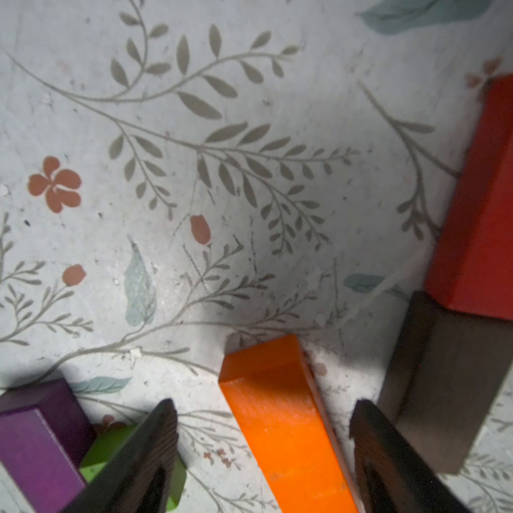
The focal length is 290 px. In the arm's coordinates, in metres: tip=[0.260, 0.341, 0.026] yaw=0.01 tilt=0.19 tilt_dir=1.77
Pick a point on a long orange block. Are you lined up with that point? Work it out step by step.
Long orange block: pixel (284, 426)
Going straight down, the gripper lands at: (271, 406)
Gap right in the image ≈ 0.005 m
Gap up in the image ≈ -0.008 m
Image right, in the arm's axes = (cos(yaw), sin(yaw)) = (cos(0.01), sin(0.01)) = (1.000, 0.010)
Image up, in the arm's axes = (-sin(yaw), cos(yaw)) = (-0.010, 1.000)
Move = gap right × image right + gap up × image up = 0.005 × (1.000, 0.010) + (-0.008) × (-0.010, 1.000) = (0.005, -0.008) m
New position = tip + move = (0.260, 0.341) + (0.005, -0.008) = (0.265, 0.333) m
Distance to move = √(0.005² + (-0.008)²) = 0.009 m
Lined up (within 0.02 m)? 0.009 < 0.02, so yes
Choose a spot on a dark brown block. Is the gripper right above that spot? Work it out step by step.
Dark brown block: pixel (448, 381)
Going straight down, the gripper lands at: (271, 406)
Gap right in the image ≈ 0.057 m
Gap up in the image ≈ 0.012 m
Image right, in the arm's axes = (cos(yaw), sin(yaw)) = (cos(0.01), sin(0.01)) = (1.000, 0.010)
Image up, in the arm's axes = (-sin(yaw), cos(yaw)) = (-0.010, 1.000)
Move = gap right × image right + gap up × image up = 0.057 × (1.000, 0.010) + 0.012 × (-0.010, 1.000) = (0.057, 0.013) m
New position = tip + move = (0.260, 0.341) + (0.057, 0.013) = (0.317, 0.354) m
Distance to move = √(0.057² + 0.013²) = 0.058 m
Lined up (within 0.02 m)? 0.058 ≥ 0.02, so no
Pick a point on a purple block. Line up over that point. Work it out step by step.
Purple block: pixel (33, 439)
Going straight down, the gripper lands at: (271, 406)
Gap right in the image ≈ -0.088 m
Gap up in the image ≈ -0.018 m
Image right, in the arm's axes = (cos(yaw), sin(yaw)) = (cos(0.01), sin(0.01)) = (1.000, 0.010)
Image up, in the arm's axes = (-sin(yaw), cos(yaw)) = (-0.010, 1.000)
Move = gap right × image right + gap up × image up = -0.088 × (1.000, 0.010) + (-0.018) × (-0.010, 1.000) = (-0.088, -0.019) m
New position = tip + move = (0.260, 0.341) + (-0.088, -0.019) = (0.172, 0.322) m
Distance to move = √((-0.088)² + (-0.019)²) = 0.090 m
Lined up before the move (within 0.02 m)? 0.090 ≥ 0.02, so no
